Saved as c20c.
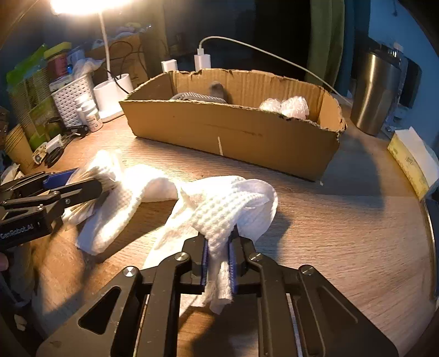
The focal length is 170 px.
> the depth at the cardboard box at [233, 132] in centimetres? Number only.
15.1
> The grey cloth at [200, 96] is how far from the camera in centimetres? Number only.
23.5
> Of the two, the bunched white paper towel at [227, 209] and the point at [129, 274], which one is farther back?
bunched white paper towel at [227, 209]
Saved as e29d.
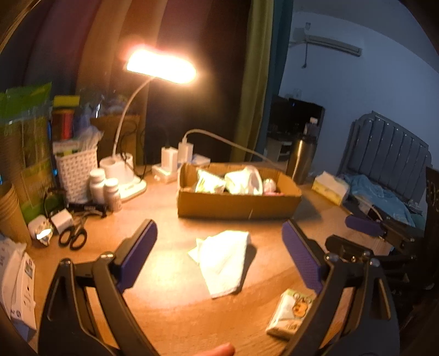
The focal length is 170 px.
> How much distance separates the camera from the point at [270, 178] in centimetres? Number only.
44.0
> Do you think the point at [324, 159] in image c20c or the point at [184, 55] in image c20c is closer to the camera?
point at [324, 159] in image c20c
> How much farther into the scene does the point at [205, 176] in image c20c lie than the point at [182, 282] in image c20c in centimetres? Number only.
10.8
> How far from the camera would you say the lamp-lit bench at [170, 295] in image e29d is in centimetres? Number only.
16.9
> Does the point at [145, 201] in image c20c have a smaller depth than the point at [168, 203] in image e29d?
yep
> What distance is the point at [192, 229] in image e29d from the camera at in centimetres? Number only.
29.5
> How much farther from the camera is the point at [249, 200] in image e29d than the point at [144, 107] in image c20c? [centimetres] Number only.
14.1
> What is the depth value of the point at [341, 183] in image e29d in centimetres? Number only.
42.9
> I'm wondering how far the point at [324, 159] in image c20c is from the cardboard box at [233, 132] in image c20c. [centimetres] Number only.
8.8
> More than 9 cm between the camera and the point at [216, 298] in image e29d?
yep
